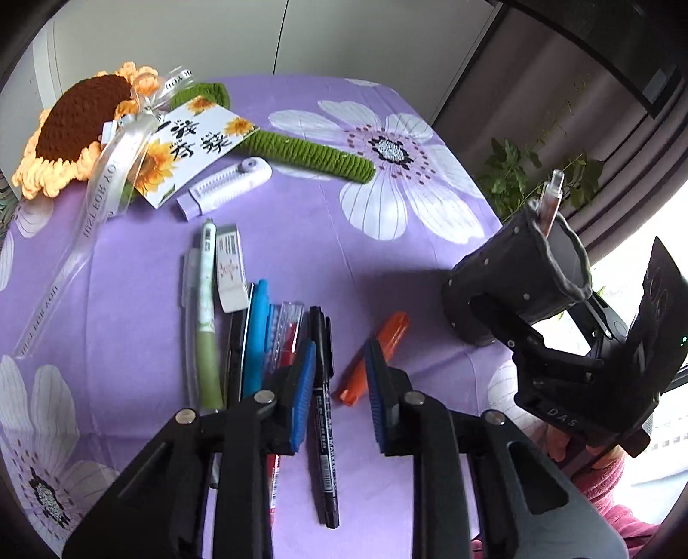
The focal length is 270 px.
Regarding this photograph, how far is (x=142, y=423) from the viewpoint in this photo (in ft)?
0.33

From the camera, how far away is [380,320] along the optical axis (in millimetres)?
173

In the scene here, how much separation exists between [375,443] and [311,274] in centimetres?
11.7

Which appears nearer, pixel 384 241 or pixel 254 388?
pixel 254 388

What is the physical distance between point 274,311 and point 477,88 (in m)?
0.88

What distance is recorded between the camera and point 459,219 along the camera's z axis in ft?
0.81

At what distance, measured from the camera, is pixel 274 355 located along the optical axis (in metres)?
0.14

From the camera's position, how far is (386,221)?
0.21m

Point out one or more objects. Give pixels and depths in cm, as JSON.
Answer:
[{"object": "black marker", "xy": [325, 409], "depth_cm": 13.2}]

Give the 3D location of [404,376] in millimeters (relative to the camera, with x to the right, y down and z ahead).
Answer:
(23, 37, 95)

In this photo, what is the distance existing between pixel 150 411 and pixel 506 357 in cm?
26.1

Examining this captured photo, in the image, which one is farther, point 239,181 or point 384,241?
point 384,241

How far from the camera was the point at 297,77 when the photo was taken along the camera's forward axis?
30.8cm

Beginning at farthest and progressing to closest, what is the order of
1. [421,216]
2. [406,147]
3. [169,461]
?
[406,147]
[421,216]
[169,461]

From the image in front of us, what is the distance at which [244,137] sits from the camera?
180 mm

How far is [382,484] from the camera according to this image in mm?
124

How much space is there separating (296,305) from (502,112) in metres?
0.80

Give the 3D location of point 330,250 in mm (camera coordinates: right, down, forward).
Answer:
(-11, -22, 187)
